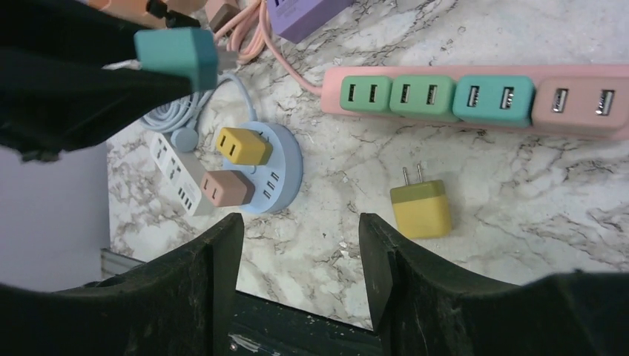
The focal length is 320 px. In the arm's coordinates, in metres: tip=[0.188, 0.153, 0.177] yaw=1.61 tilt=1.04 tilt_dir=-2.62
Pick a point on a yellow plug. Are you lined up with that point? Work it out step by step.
Yellow plug: pixel (417, 199)
Spot straight below the gripper: (415, 201)
Gap right in the picture ≈ 0.001 m
Gap up in the picture ≈ 0.001 m
Picture right, in the arm's axes = (cos(yaw), sin(yaw)) = (cos(1.61), sin(1.61)) = (-0.039, 0.999)
Picture up, in the arm's axes = (-sin(yaw), cos(yaw)) = (-0.999, -0.039)
Move = gap right · picture right + gap up · picture up = 0.001 · (-0.039, 0.999) + 0.001 · (-0.999, -0.039) = (-0.001, 0.001) m
Goal = tip + move = (0.188, 0.153) + (-0.001, 0.001) = (0.187, 0.154) m
Length of the move = √((-0.001)² + 0.001²) = 0.001 m
Lined up (within 0.02 m)? 0.001 < 0.02, so yes
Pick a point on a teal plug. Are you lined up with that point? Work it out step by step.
Teal plug: pixel (492, 96)
Spot straight below the gripper: (415, 201)
Gap right in the picture ≈ 0.064 m
Gap up in the picture ≈ 0.066 m
Picture right, in the arm's axes = (cos(yaw), sin(yaw)) = (cos(1.61), sin(1.61)) = (-0.039, 0.999)
Picture up, in the arm's axes = (-sin(yaw), cos(yaw)) = (-0.999, -0.039)
Move = gap right · picture right + gap up · picture up = 0.064 · (-0.039, 0.999) + 0.066 · (-0.999, -0.039) = (-0.068, 0.061) m
Goal = tip + move = (0.188, 0.153) + (-0.068, 0.061) = (0.120, 0.214) m
Length of the move = √((-0.068)² + 0.061²) = 0.091 m
Lined up (within 0.02 m)? 0.091 ≥ 0.02, so no
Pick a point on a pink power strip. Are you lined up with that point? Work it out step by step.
Pink power strip: pixel (328, 99)
Spot straight below the gripper: (415, 201)
Gap right in the picture ≈ -0.083 m
Gap up in the picture ≈ 0.094 m
Picture right, in the arm's axes = (cos(yaw), sin(yaw)) = (cos(1.61), sin(1.61)) = (-0.039, 0.999)
Picture up, in the arm's axes = (-sin(yaw), cos(yaw)) = (-0.999, -0.039)
Move = gap right · picture right + gap up · picture up = -0.083 · (-0.039, 0.999) + 0.094 · (-0.999, -0.039) = (-0.091, -0.087) m
Goal = tip + move = (0.188, 0.153) + (-0.091, -0.087) = (0.097, 0.066) m
Length of the move = √((-0.091)² + (-0.087)²) = 0.126 m
Lined up (within 0.02 m)? 0.126 ≥ 0.02, so no
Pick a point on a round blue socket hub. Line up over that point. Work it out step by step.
Round blue socket hub: pixel (274, 177)
Spot straight below the gripper: (415, 201)
Gap right in the picture ≈ -0.158 m
Gap up in the picture ≈ 0.020 m
Picture right, in the arm's axes = (cos(yaw), sin(yaw)) = (cos(1.61), sin(1.61)) = (-0.039, 0.999)
Picture up, in the arm's axes = (-sin(yaw), cos(yaw)) = (-0.999, -0.039)
Move = gap right · picture right + gap up · picture up = -0.158 · (-0.039, 0.999) + 0.020 · (-0.999, -0.039) = (-0.014, -0.159) m
Goal = tip + move = (0.188, 0.153) + (-0.014, -0.159) = (0.174, -0.006) m
Length of the move = √((-0.014)² + (-0.159)²) = 0.160 m
Lined up already (within 0.02 m)? 0.160 ≥ 0.02, so no
